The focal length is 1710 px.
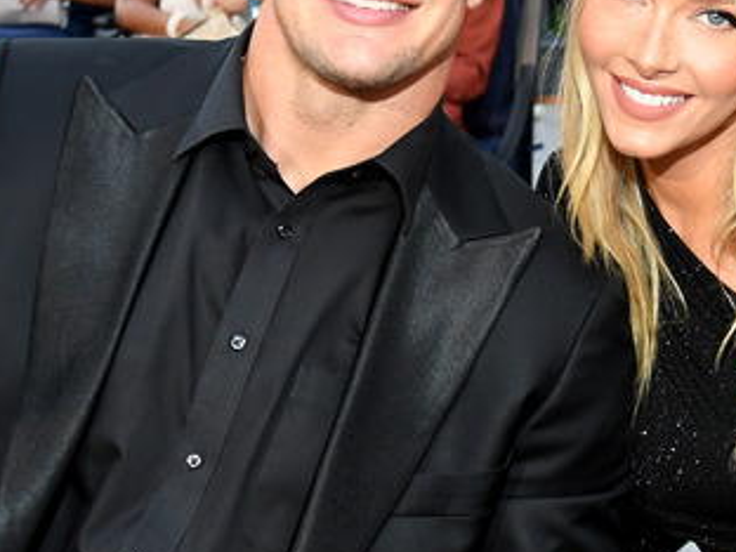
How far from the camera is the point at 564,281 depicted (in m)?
1.92

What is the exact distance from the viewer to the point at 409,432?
183 centimetres

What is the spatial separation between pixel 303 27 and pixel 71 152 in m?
0.29

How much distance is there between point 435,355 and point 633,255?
31 centimetres

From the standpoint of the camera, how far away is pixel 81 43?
6.53 feet

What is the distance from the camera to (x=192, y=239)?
73.6 inches

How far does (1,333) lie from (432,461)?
1.57 ft

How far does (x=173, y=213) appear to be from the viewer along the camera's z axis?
1880 millimetres

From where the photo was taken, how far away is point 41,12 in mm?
7009

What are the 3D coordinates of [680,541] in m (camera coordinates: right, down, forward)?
(0.39, 0.33, 2.15)

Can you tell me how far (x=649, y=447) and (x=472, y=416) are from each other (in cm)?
26

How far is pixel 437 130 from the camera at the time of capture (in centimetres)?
199

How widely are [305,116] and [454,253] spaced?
23 cm

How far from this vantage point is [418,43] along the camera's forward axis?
6.29 ft

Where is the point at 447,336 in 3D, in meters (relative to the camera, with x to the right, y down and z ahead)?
(0.09, 0.07, 1.86)

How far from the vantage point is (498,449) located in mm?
1852

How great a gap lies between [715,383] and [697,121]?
0.99 feet

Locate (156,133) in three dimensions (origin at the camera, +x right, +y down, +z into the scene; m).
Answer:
(-0.23, -0.16, 1.90)
